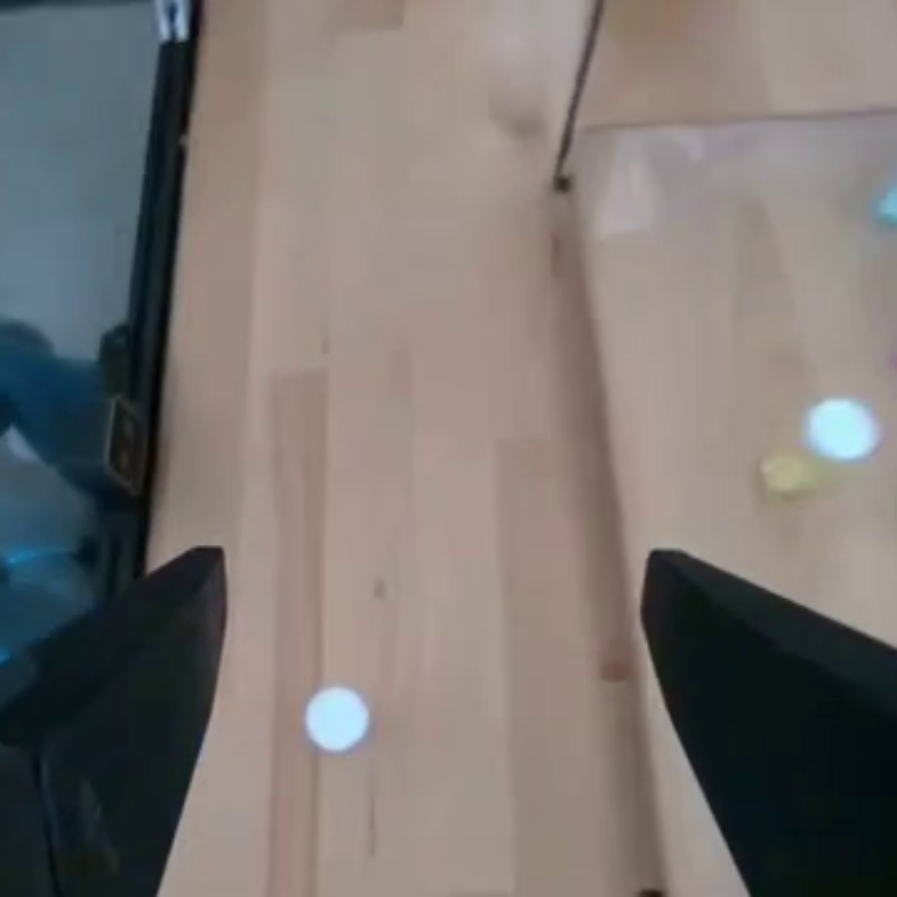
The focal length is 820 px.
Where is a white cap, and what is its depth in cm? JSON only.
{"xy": [337, 723], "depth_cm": 38.6}
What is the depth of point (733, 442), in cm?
39.9
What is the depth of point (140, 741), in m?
0.075
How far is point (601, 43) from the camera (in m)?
0.544
